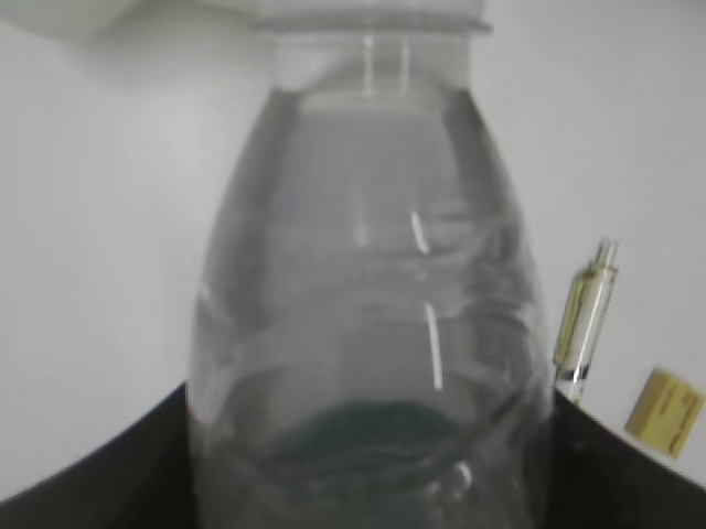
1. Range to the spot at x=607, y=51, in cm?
~24.7 cm
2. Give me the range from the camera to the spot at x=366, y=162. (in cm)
~24.1 cm
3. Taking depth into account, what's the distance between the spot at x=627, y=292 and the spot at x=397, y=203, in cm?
~11.5 cm
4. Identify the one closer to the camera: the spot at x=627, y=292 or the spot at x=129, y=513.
The spot at x=129, y=513
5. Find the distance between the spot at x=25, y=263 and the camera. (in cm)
~21.7 cm
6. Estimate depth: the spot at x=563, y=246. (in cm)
~24.9 cm
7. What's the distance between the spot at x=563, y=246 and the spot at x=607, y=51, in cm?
~9.0 cm
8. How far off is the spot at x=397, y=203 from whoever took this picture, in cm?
~24.3 cm
